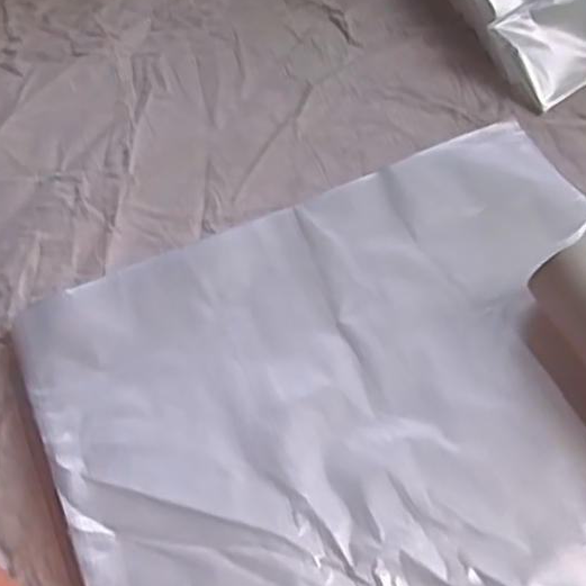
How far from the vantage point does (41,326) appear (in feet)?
1.31

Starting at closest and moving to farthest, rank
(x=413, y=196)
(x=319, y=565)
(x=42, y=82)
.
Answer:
(x=319, y=565), (x=413, y=196), (x=42, y=82)

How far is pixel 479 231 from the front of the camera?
17.28 inches

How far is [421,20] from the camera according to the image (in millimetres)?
540

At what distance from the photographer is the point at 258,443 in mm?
376

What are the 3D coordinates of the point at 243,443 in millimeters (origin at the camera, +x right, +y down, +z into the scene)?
(-23, 67, 376)

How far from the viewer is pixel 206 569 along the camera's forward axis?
1.138 feet

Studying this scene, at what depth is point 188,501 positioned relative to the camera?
362mm

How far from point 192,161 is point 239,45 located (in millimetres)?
107

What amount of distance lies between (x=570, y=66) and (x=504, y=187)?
0.12 m

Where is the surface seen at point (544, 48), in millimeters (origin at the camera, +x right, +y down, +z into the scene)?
(160, -155, 500)

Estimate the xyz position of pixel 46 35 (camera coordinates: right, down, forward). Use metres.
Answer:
(-0.172, -0.179, 0.524)

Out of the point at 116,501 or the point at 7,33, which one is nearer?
the point at 116,501

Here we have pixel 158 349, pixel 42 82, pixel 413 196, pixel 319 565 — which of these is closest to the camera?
pixel 319 565

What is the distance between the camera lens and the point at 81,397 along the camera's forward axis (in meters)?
0.38

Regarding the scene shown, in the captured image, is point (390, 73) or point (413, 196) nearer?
point (413, 196)

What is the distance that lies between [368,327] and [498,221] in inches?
3.83

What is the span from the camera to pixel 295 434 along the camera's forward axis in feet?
1.25

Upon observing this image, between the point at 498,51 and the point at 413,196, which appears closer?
the point at 413,196

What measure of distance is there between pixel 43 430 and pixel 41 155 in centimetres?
17.6

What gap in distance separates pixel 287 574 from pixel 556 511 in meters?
0.12

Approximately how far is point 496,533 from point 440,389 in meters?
0.07

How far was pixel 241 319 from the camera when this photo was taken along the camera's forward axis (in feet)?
1.35
